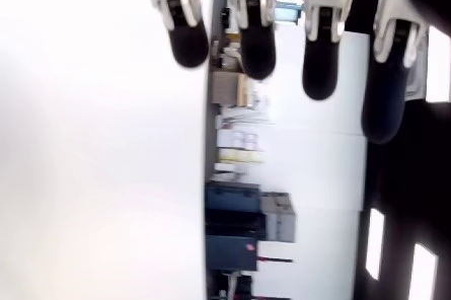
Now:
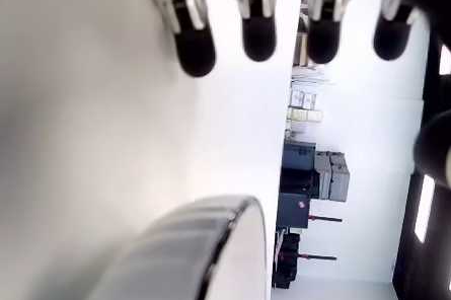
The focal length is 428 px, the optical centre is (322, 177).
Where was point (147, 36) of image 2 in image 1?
out of view
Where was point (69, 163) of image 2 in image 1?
out of view
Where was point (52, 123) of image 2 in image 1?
out of view
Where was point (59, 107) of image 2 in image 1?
out of view
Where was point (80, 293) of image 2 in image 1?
out of view
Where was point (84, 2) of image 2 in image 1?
out of view
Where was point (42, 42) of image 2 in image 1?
out of view
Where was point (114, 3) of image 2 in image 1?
out of view
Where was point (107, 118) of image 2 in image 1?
out of view
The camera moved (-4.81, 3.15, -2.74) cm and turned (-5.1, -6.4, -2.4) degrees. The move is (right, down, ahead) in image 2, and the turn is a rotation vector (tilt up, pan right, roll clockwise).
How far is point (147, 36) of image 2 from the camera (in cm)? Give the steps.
In image 1: out of view, so can't triangulate
Estimated depth ≈ 10.3 cm
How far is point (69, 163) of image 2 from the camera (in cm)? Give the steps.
In image 1: out of view, so can't triangulate
Estimated depth ≈ 7.3 cm
